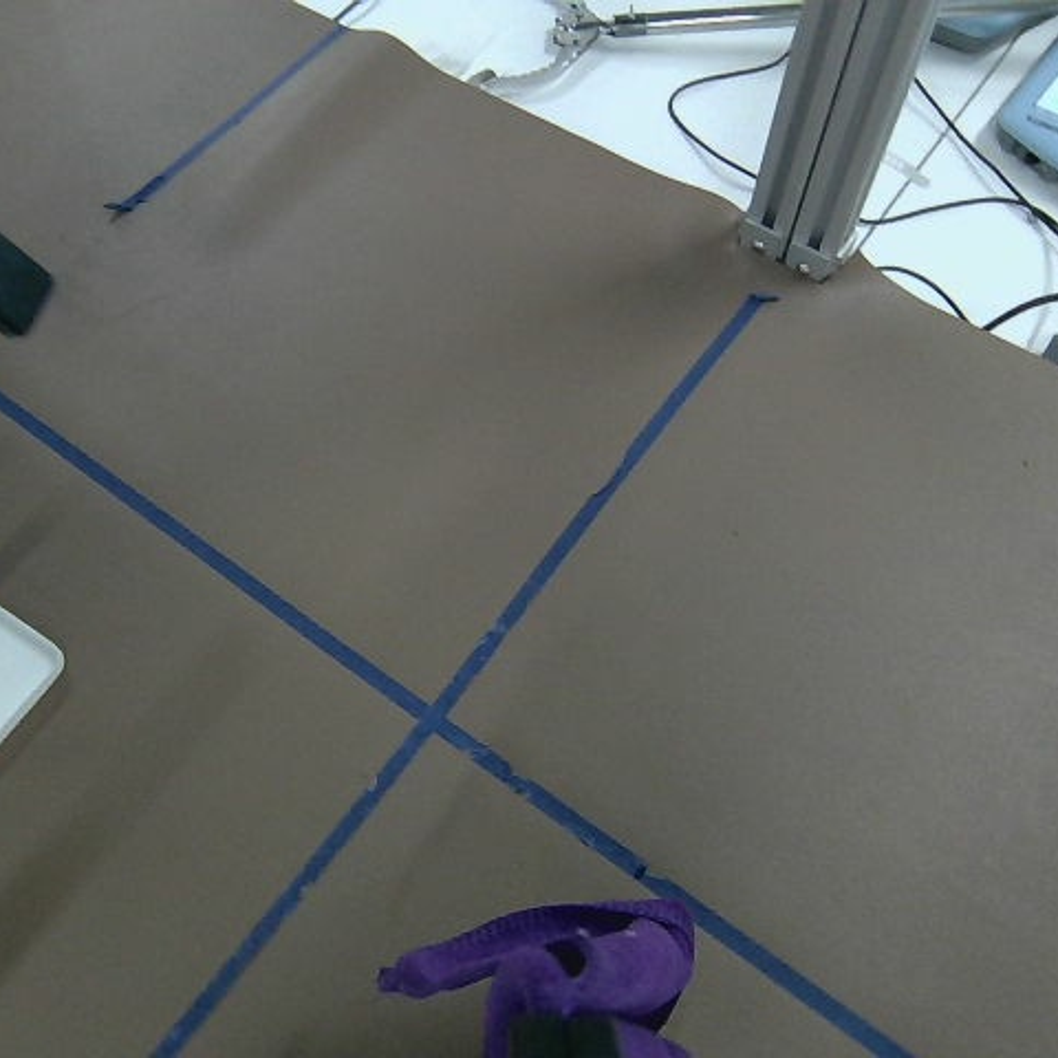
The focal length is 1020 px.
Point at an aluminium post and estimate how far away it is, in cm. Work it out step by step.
Location: (827, 133)
Edge pixels: (776, 104), (886, 143)
Apparent span = sqrt((886 - 776)^2 + (143 - 104)^2) = 117 px
True span: about 6.4 cm
Distance from the camera = focal length * true span / apparent span = 1020 * 6.4 / 117 = 55.8 cm
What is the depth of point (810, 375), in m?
0.626
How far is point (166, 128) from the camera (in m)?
0.759
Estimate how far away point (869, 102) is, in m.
0.542
